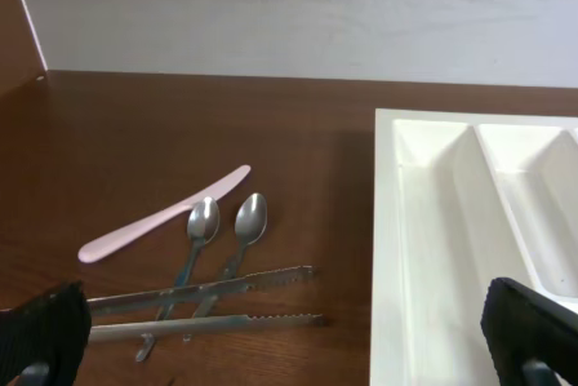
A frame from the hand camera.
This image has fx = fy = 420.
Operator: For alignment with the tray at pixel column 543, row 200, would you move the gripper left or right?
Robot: right
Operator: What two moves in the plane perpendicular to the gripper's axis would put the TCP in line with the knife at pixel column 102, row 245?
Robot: 15.5 cm left; 14.8 cm down
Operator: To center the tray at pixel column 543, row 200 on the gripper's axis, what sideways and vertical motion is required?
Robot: 23.2 cm right; 13.2 cm down
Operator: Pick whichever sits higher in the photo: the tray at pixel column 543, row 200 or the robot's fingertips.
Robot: the tray at pixel column 543, row 200
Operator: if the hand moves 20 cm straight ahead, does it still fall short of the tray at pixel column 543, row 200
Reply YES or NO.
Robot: YES
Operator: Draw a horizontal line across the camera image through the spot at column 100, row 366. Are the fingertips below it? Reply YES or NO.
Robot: NO
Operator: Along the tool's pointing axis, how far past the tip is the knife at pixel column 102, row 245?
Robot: roughly 20.6 cm
